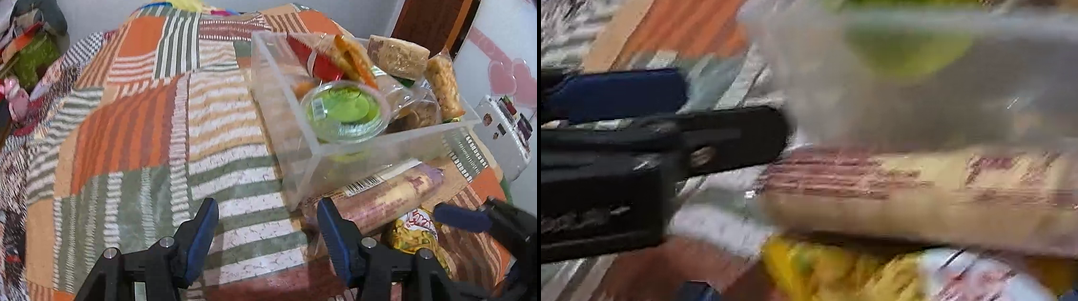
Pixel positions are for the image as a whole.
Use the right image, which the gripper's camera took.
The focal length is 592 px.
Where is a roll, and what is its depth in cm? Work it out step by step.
Pixel: (953, 189)
Edge pixels: (961, 149), (963, 248)
Size in pixels = √((963 - 961)² + (248 - 149)²) = 99 px
True size ≈ 2.2 cm
Depth = focal length · true size / size in pixels = 592 · 2.2 / 99 = 13.2 cm
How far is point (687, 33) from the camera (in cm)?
33.8
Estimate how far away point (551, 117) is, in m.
0.179
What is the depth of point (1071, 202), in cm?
11.4
